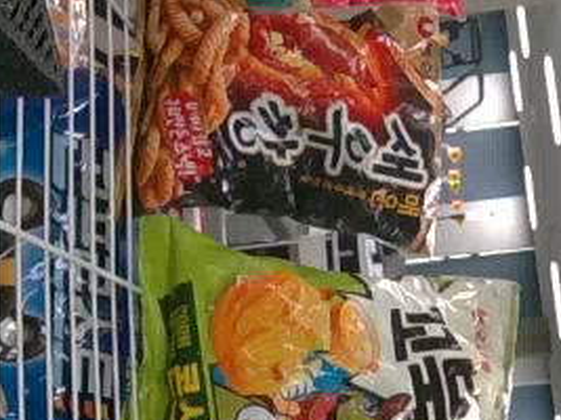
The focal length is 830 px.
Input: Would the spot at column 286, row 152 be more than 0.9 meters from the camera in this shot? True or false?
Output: false
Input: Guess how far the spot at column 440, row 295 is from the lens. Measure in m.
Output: 0.509 meters
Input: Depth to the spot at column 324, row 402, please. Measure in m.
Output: 0.457 meters
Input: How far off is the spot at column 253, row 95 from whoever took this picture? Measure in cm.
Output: 50.3 centimeters
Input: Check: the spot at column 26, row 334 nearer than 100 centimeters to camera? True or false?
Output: true
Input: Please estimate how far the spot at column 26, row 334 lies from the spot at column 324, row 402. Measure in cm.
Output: 18.7 centimeters
